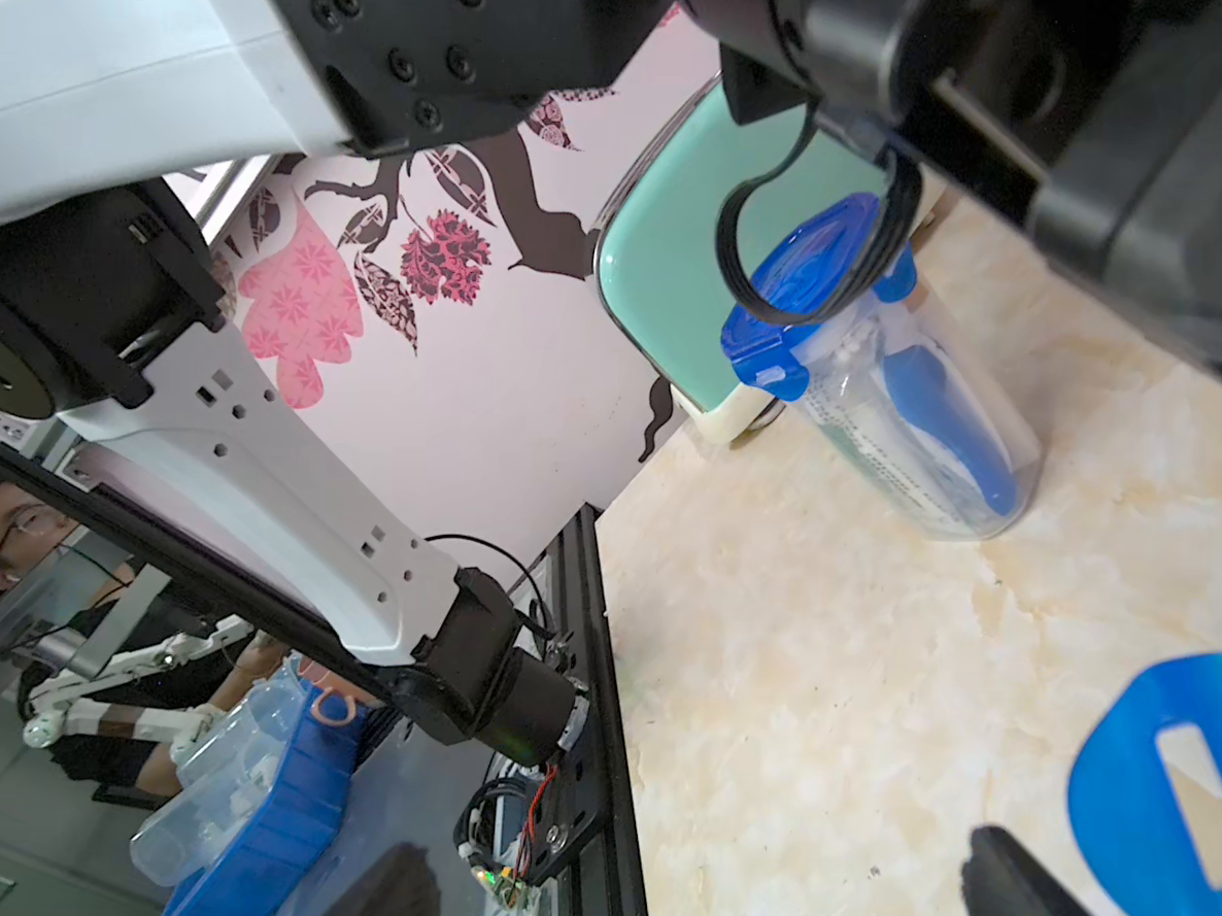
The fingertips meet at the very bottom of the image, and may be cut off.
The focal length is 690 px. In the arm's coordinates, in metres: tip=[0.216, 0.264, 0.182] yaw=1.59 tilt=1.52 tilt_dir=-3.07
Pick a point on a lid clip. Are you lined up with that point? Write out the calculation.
Lid clip: at (782, 376)
Going straight down, the gripper lands: below the image
Error right in the image ≈ 0.012 m
Error up in the image ≈ 0.205 m
Image right, in the arm's axes = (cos(yaw), sin(yaw)) = (cos(1.59), sin(1.59)) = (-0.019, 1.000)
Image up, in the arm's axes = (-sin(yaw), cos(yaw)) = (-1.000, -0.019)
Move = error right * image right + error up * image up = 0.012 * (-0.019, 1.000) + 0.205 * (-1.000, -0.019) = (-0.205, 0.008) m
Target = tip + move = (0.216, 0.264) + (-0.205, 0.008) = (0.011, 0.272) m
Length of the move = sqrt((-0.205)^2 + 0.008^2) = 0.205 m
Lined up (within 0.02 m)? 0.205 >= 0.02, so no
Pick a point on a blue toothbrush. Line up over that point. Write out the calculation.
Blue toothbrush: at (953, 434)
Going straight down, the gripper lands: below the image
Error right in the image ≈ 0.049 m
Error up in the image ≈ 0.214 m
Image right, in the arm's axes = (cos(yaw), sin(yaw)) = (cos(1.59), sin(1.59)) = (-0.019, 1.000)
Image up, in the arm's axes = (-sin(yaw), cos(yaw)) = (-1.000, -0.019)
Move = error right * image right + error up * image up = 0.049 * (-0.019, 1.000) + 0.214 * (-1.000, -0.019) = (-0.215, 0.045) m
Target = tip + move = (0.216, 0.264) + (-0.215, 0.045) = (0.001, 0.309) m
Length of the move = sqrt((-0.215)^2 + 0.045^2) = 0.220 m
Lined up already (within 0.02 m)? 0.220 >= 0.02, so no
